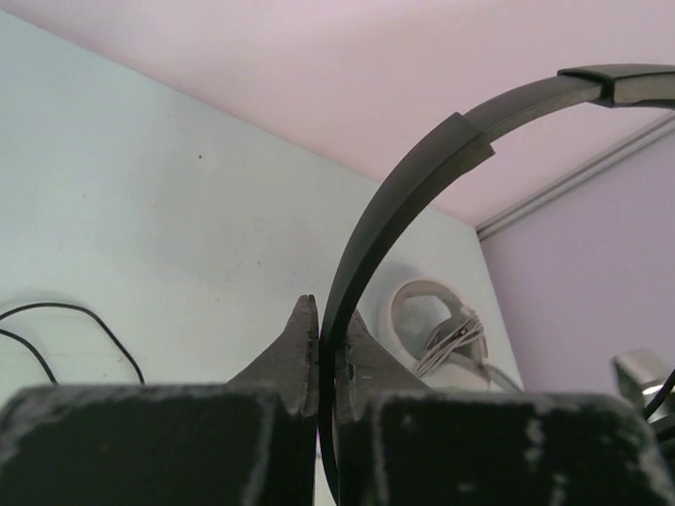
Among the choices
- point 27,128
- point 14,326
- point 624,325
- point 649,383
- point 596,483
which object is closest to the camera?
point 596,483

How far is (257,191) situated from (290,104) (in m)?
0.151

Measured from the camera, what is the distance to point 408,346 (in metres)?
0.695

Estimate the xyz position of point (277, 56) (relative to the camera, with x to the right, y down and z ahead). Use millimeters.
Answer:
(-82, -271, 623)

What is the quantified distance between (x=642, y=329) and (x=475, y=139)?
87.6 centimetres

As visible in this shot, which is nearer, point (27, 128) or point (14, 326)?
point (14, 326)

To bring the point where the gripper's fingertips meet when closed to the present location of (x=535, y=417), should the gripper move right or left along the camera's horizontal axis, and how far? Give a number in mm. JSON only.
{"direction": "right", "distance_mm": 17}

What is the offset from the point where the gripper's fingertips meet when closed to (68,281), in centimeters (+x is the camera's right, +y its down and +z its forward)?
(-25.5, 1.0, 28.1)

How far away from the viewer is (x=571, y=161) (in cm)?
89.4

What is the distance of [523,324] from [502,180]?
0.303 m

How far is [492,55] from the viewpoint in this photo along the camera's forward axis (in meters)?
0.660

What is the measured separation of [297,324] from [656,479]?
9.1cm

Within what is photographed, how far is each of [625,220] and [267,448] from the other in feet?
3.221

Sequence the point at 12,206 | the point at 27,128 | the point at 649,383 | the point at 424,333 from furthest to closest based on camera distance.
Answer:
1. the point at 424,333
2. the point at 27,128
3. the point at 12,206
4. the point at 649,383

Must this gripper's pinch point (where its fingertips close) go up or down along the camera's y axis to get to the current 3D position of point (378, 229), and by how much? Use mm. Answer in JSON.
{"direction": "up", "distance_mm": 23}

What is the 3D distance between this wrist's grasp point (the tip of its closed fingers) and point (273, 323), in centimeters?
42.9

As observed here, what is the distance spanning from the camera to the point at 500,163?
878 millimetres

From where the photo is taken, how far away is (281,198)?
67.9 centimetres

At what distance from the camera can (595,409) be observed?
0.034 m

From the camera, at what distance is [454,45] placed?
0.639 m

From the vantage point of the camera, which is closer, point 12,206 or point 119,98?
point 12,206

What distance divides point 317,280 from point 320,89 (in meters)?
0.286

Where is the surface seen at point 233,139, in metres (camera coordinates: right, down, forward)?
(-0.154, -0.168, 0.671)

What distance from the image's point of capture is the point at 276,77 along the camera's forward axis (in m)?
0.651

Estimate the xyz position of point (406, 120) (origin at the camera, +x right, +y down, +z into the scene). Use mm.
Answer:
(114, -220, 752)

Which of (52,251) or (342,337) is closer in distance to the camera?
(342,337)

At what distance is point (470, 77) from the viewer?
69.1cm
